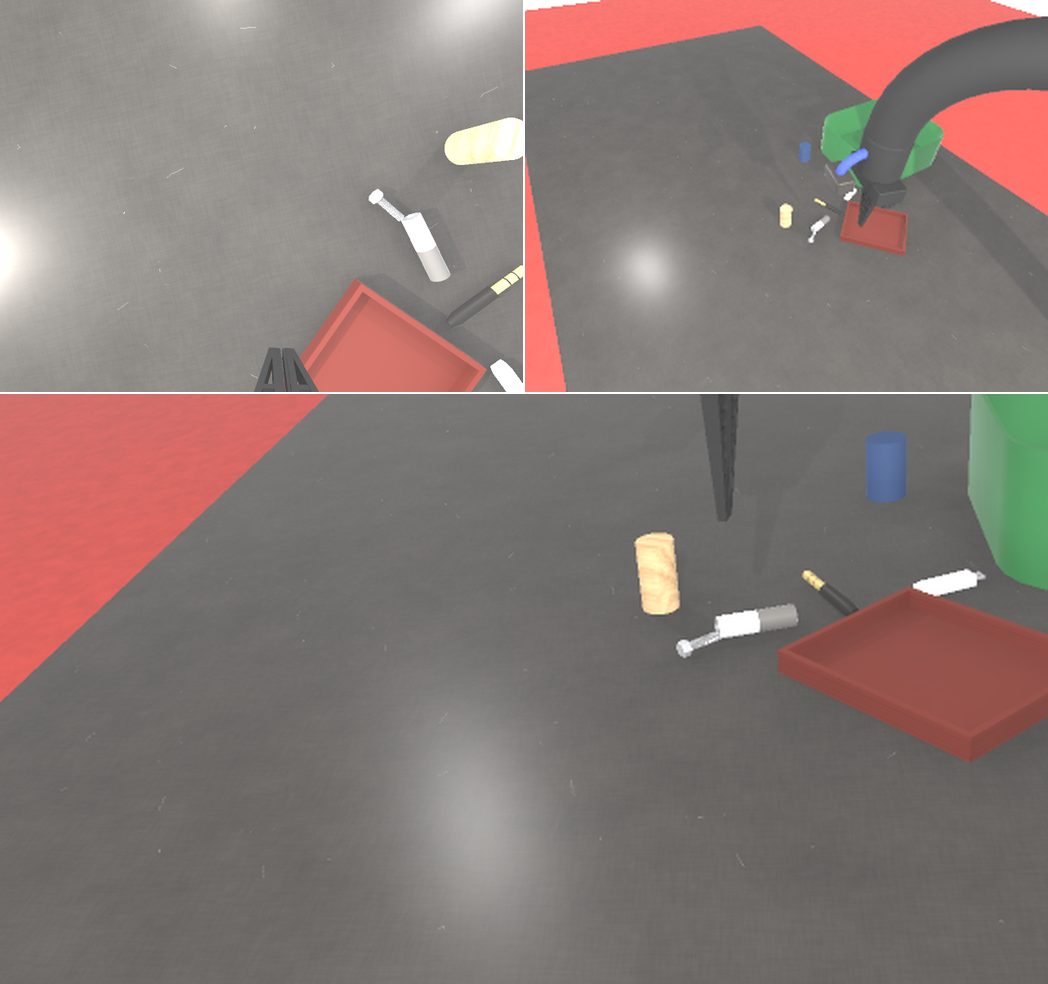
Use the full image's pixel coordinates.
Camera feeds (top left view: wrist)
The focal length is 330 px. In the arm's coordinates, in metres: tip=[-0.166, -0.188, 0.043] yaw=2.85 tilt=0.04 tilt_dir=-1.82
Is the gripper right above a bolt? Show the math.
Bolt: pixel (385, 204)
Where the gripper would land: (270, 269)
Offset right in the image ≈ 0.082 m
Offset up in the image ≈ 0.052 m
Image right, in the arm's axes = (cos(yaw), sin(yaw)) = (cos(2.85), sin(2.85)) = (-0.958, 0.287)
Image up, in the arm's axes = (-sin(yaw), cos(yaw)) = (-0.287, -0.958)
Move = offset right × image right + offset up × image up = 0.082 × (-0.958, 0.287) + 0.052 × (-0.287, -0.958) = (-0.093, -0.026) m
Goal = tip + move = (-0.166, -0.188) + (-0.093, -0.026) = (-0.259, -0.214) m
Length of the move = √((-0.093)² + (-0.026)²) = 0.097 m
Lined up (within 0.02 m)? 0.097 ≥ 0.02, so no
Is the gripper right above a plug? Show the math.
Plug: pixel (481, 300)
Where the gripper would land: (270, 269)
Offset right in the image ≈ 0.154 m
Offset up in the image ≈ -0.015 m
Image right, in the arm's axes = (cos(yaw), sin(yaw)) = (cos(2.85), sin(2.85)) = (-0.958, 0.287)
Image up, in the arm's axes = (-sin(yaw), cos(yaw)) = (-0.287, -0.958)
Move = offset right × image right + offset up × image up = 0.154 × (-0.958, 0.287) + (-0.015) × (-0.287, -0.958) = (-0.143, 0.059) m
Goal = tip + move = (-0.166, -0.188) + (-0.143, 0.059) = (-0.309, -0.129) m
Length of the move = √((-0.143)² + 0.059²) = 0.155 m
Lined up (within 0.02 m)? 0.155 ≥ 0.02, so no
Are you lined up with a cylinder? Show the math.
Cylinder: pixel (486, 143)
Where the gripper would land: (270, 269)
Offset right in the image ≈ 0.127 m
Offset up in the image ≈ 0.093 m
Image right, in the arm's axes = (cos(yaw), sin(yaw)) = (cos(2.85), sin(2.85)) = (-0.958, 0.287)
Image up, in the arm's axes = (-sin(yaw), cos(yaw)) = (-0.287, -0.958)
Move = offset right × image right + offset up × image up = 0.127 × (-0.958, 0.287) + 0.093 × (-0.287, -0.958) = (-0.148, -0.053) m
Goal = tip + move = (-0.166, -0.188) + (-0.148, -0.053) = (-0.314, -0.241) m
Length of the move = √((-0.148)² + (-0.053)²) = 0.157 m
Lined up (within 0.02 m)? 0.157 ≥ 0.02, so no
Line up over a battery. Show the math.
Battery: pixel (426, 247)
Where the gripper would land: (270, 269)
Offset right in the image ≈ 0.109 m
Offset up in the image ≈ 0.022 m
Image right, in the arm's axes = (cos(yaw), sin(yaw)) = (cos(2.85), sin(2.85)) = (-0.958, 0.287)
Image up, in the arm's axes = (-sin(yaw), cos(yaw)) = (-0.287, -0.958)
Move = offset right × image right + offset up × image up = 0.109 × (-0.958, 0.287) + 0.022 × (-0.287, -0.958) = (-0.111, 0.010) m
Goal = tip + move = (-0.166, -0.188) + (-0.111, 0.010) = (-0.277, -0.178) m
Length of the move = √((-0.111)² + 0.010²) = 0.111 m
Lined up before moving (within 0.02 m)? 0.111 ≥ 0.02, so no
